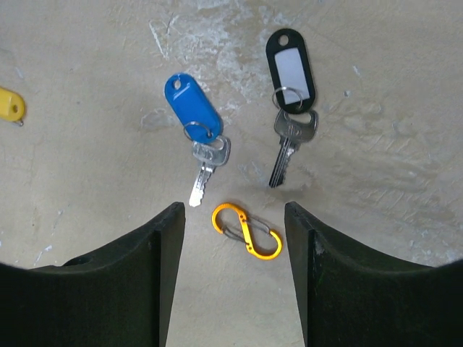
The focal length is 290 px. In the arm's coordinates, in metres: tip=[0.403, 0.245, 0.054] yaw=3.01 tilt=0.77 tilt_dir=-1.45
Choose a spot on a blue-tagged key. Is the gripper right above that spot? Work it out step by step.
Blue-tagged key: pixel (192, 107)
Spot straight below the gripper: (248, 192)
Error right in the image ≈ -0.035 m
Error up in the image ≈ 0.055 m
Image right, in the arm's axes = (cos(yaw), sin(yaw)) = (cos(3.01), sin(3.01)) = (-0.991, 0.131)
Image up, in the arm's axes = (-sin(yaw), cos(yaw)) = (-0.131, -0.991)
Move = error right × image right + error up × image up = -0.035 × (-0.991, 0.131) + 0.055 × (-0.131, -0.991) = (0.027, -0.059) m
Target = tip + move = (0.403, 0.245) + (0.027, -0.059) = (0.430, 0.186) m
Distance to move = √(0.027² + (-0.059)²) = 0.065 m
Lined up (within 0.02 m)? 0.065 ≥ 0.02, so no
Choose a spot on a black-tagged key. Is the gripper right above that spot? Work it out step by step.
Black-tagged key: pixel (291, 69)
Spot straight below the gripper: (248, 192)
Error right in the image ≈ 0.025 m
Error up in the image ≈ 0.075 m
Image right, in the arm's axes = (cos(yaw), sin(yaw)) = (cos(3.01), sin(3.01)) = (-0.991, 0.131)
Image up, in the arm's axes = (-sin(yaw), cos(yaw)) = (-0.131, -0.991)
Move = error right × image right + error up × image up = 0.025 × (-0.991, 0.131) + 0.075 × (-0.131, -0.991) = (-0.035, -0.071) m
Target = tip + move = (0.403, 0.245) + (-0.035, -0.071) = (0.368, 0.174) m
Distance to move = √((-0.035)² + (-0.071)²) = 0.079 m
Lined up (within 0.02 m)? 0.079 ≥ 0.02, so no
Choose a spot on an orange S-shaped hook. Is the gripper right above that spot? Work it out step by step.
Orange S-shaped hook: pixel (246, 230)
Spot straight below the gripper: (248, 192)
Error right in the image ≈ -0.002 m
Error up in the image ≈ -0.025 m
Image right, in the arm's axes = (cos(yaw), sin(yaw)) = (cos(3.01), sin(3.01)) = (-0.991, 0.131)
Image up, in the arm's axes = (-sin(yaw), cos(yaw)) = (-0.131, -0.991)
Move = error right × image right + error up × image up = -0.002 × (-0.991, 0.131) + (-0.025) × (-0.131, -0.991) = (0.005, 0.025) m
Target = tip + move = (0.403, 0.245) + (0.005, 0.025) = (0.408, 0.270) m
Distance to move = √(0.005² + 0.025²) = 0.025 m
Lined up (within 0.02 m)? 0.025 ≥ 0.02, so no
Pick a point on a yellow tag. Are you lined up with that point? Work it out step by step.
Yellow tag: pixel (9, 105)
Spot straight below the gripper: (248, 192)
Error right in the image ≈ -0.184 m
Error up in the image ≈ 0.060 m
Image right, in the arm's axes = (cos(yaw), sin(yaw)) = (cos(3.01), sin(3.01)) = (-0.991, 0.131)
Image up, in the arm's axes = (-sin(yaw), cos(yaw)) = (-0.131, -0.991)
Move = error right × image right + error up × image up = -0.184 × (-0.991, 0.131) + 0.060 × (-0.131, -0.991) = (0.174, -0.084) m
Target = tip + move = (0.403, 0.245) + (0.174, -0.084) = (0.577, 0.161) m
Distance to move = √(0.174² + (-0.084)²) = 0.193 m
Lined up (within 0.02 m)? 0.193 ≥ 0.02, so no
